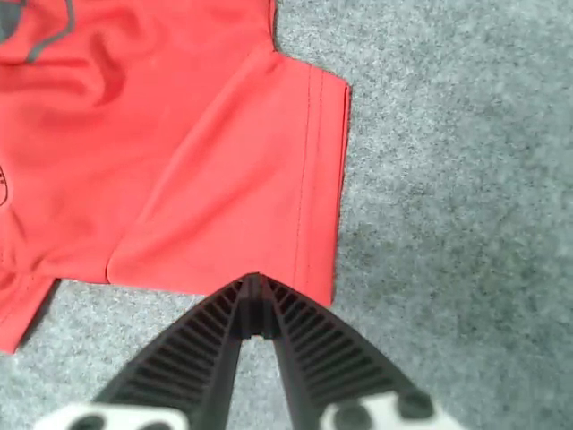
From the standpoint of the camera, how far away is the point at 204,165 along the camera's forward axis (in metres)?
0.191

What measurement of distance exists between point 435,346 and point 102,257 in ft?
0.514

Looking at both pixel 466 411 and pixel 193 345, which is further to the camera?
pixel 466 411

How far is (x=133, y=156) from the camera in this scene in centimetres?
19.4

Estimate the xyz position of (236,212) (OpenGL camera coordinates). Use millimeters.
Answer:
(-23, 2, -189)

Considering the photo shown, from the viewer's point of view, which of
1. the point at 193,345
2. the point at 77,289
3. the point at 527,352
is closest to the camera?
the point at 193,345

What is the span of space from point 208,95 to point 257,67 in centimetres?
2.7

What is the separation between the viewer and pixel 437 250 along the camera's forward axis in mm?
184

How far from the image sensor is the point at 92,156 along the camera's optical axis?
0.193 meters

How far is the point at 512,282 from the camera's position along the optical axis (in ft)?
0.592

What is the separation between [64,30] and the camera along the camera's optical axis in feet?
0.598

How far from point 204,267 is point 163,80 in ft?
0.301

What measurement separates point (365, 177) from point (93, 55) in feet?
0.446

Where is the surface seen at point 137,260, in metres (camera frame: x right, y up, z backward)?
(-0.068, -0.020, -0.187)

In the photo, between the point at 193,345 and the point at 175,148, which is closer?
the point at 193,345

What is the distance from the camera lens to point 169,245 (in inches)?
7.43

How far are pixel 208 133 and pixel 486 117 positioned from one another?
0.128 metres

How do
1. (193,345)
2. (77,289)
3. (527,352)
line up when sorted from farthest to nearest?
(77,289) > (527,352) > (193,345)

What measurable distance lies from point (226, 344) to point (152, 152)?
0.125 meters

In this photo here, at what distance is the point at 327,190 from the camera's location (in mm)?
186

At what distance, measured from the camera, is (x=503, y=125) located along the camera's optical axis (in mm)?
184

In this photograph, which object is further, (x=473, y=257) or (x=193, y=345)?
(x=473, y=257)

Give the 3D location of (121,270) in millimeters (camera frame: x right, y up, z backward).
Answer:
(-75, -25, -186)
